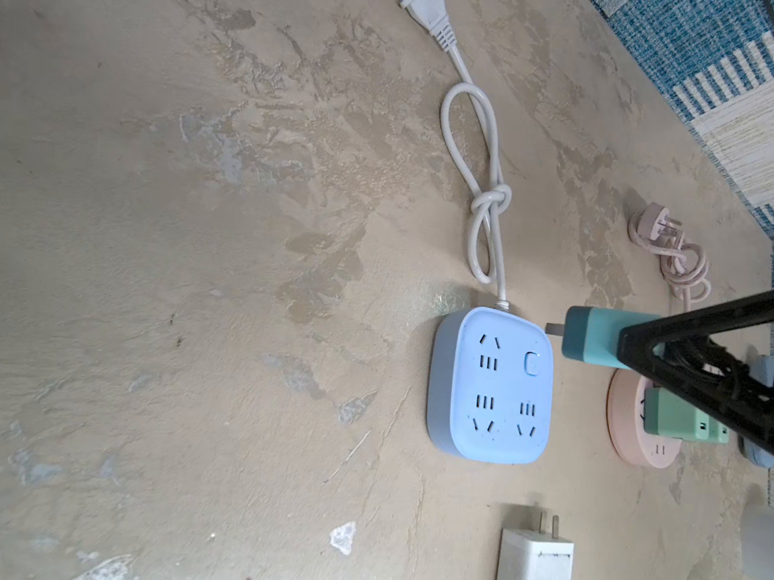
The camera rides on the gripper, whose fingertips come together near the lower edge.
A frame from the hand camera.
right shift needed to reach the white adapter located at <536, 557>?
Yes.
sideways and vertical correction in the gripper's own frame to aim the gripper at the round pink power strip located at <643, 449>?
Right by 21.2 cm, then down by 16.4 cm.
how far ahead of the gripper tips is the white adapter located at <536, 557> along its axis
12.8 cm.
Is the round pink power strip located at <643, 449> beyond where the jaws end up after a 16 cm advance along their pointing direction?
Yes.
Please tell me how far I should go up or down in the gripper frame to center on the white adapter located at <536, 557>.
Down by 16.7 cm.
